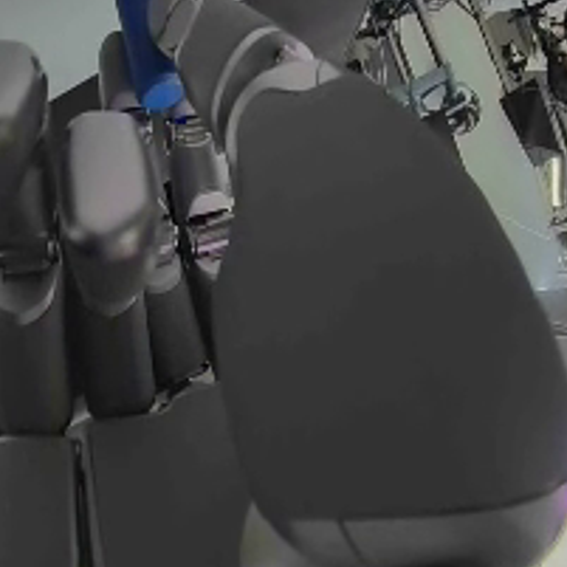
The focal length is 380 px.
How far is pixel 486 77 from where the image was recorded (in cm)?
275.0

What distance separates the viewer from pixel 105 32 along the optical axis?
0.159 meters

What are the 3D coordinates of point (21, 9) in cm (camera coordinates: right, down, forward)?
(-10.8, -8.1, 11.3)

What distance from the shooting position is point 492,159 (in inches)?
118.36

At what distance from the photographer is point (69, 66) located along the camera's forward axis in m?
0.172

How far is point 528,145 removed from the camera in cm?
280.7

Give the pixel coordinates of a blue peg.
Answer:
(142, 26)

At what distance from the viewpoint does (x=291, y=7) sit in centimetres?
23.6

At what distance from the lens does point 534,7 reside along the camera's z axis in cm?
201.4

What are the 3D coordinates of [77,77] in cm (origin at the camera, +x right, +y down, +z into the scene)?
(-12.2, -9.0, 18.6)

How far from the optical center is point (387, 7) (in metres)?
1.249
